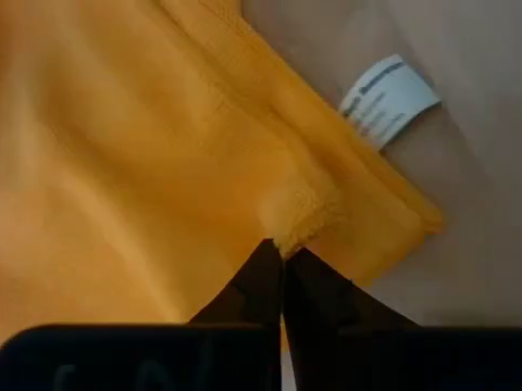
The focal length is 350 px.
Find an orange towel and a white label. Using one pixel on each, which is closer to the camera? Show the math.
Orange towel: at (123, 144), depth ≈ 15.0 cm
White label: at (392, 96), depth ≈ 10.8 cm
Compare the depths: 10.8 < 15.0
Closer to the camera: white label
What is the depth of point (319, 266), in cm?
8.4
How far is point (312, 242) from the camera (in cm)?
11.6
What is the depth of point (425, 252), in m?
0.114
